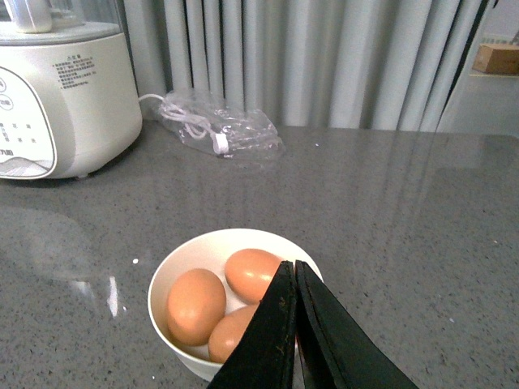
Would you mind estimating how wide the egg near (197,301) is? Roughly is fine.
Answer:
The egg near (197,301): about 39 mm.
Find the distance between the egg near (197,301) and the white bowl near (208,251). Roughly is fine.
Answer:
Estimated: 53 mm.
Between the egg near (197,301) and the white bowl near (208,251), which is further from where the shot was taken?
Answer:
That would be the white bowl.
